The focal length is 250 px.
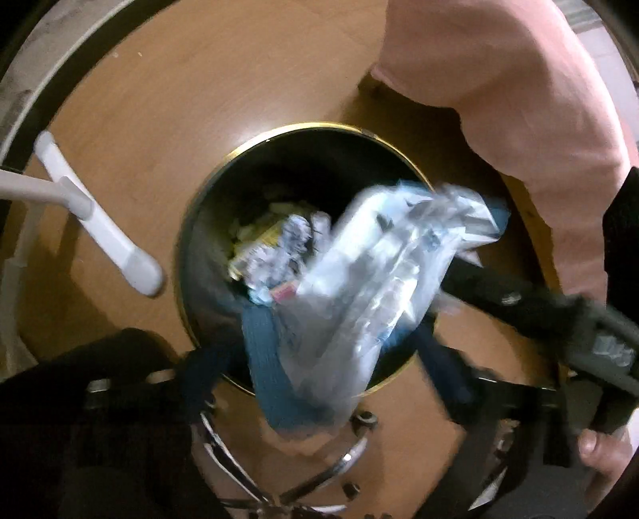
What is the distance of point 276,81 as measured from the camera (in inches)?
9.35

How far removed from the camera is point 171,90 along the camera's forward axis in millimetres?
210

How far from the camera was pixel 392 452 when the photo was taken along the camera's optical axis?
277 millimetres

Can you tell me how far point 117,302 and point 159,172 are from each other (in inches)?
6.41

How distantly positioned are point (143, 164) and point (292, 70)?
0.708ft

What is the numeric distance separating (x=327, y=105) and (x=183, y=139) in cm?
17.4

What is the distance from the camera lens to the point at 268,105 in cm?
23.9

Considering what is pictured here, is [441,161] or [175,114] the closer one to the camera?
[175,114]

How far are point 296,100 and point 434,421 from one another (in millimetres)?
491

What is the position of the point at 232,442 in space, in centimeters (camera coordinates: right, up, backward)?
(-11.2, -23.6, -23.6)

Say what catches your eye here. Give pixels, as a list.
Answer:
- white rack leg (100, 223)
- pink bedspread (519, 80)

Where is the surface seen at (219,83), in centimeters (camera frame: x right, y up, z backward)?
(-12.2, 21.6, -22.3)

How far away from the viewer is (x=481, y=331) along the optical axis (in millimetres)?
276

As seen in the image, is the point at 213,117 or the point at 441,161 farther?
the point at 441,161

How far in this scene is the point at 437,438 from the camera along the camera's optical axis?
30.0cm

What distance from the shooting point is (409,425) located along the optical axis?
27.8 cm

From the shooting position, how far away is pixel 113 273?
0.22 meters
